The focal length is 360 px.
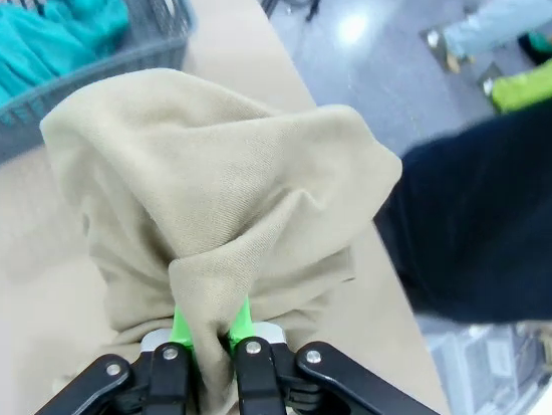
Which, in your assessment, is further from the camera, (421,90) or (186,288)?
(421,90)

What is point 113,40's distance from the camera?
0.39m

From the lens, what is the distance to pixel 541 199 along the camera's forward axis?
1.076 ft

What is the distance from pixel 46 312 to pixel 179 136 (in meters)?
0.36

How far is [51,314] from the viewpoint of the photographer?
1.131 feet

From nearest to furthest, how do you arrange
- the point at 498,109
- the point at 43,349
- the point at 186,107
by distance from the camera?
the point at 186,107, the point at 43,349, the point at 498,109

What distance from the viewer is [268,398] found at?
79mm

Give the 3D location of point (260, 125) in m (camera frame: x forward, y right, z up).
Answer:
(0.112, -0.005, 0.026)

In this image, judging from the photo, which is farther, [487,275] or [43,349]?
[487,275]

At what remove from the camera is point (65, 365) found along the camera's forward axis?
33.8 centimetres

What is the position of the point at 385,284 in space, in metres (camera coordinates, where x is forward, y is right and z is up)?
(0.465, 0.147, -0.103)

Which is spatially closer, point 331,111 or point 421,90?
point 331,111

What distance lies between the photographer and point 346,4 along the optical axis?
1.64 m

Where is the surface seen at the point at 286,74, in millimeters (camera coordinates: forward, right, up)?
(479, 14, 183)

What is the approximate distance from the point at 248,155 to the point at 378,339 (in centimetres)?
41.5

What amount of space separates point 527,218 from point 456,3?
7.554 ft

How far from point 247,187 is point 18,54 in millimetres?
368

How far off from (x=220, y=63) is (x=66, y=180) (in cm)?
36.7

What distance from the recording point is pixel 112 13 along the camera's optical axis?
346mm

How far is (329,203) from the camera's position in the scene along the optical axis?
0.14 m

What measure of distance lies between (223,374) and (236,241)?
4.1cm

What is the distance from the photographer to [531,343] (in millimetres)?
1670

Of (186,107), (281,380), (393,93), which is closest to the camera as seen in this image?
(281,380)
